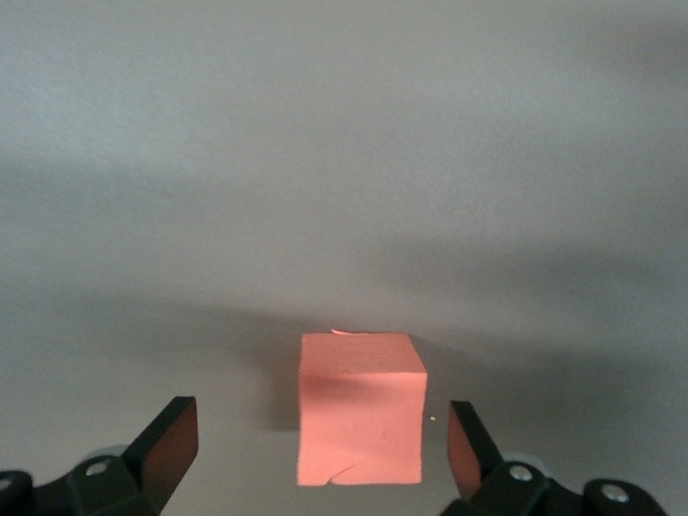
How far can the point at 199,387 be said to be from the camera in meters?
0.254

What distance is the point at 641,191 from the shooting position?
24.8 cm

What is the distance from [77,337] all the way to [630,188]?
33.4cm

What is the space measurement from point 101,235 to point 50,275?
3.8cm

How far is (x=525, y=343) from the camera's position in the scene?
10.18 inches

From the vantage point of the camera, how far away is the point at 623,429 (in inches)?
10.64

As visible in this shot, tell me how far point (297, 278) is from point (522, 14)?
19.1cm

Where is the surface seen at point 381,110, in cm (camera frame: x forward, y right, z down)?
(23.5, 2.1, -8.1)

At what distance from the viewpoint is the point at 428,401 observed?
261 mm

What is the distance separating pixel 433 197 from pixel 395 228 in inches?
1.08

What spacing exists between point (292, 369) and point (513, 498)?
0.573 feet

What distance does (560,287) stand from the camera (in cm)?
25.4

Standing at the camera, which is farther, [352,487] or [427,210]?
[352,487]

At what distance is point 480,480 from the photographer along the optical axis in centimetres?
11.3

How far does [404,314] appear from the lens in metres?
0.252

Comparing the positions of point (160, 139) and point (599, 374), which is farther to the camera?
point (599, 374)

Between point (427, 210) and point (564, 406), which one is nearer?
point (427, 210)

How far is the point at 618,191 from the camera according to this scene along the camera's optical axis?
0.248m

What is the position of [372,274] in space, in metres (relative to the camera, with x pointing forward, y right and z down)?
(0.248, 0.017, 0.010)

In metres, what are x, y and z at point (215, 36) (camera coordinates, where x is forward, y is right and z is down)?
(0.226, -0.068, -0.117)

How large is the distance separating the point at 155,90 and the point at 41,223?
0.320ft
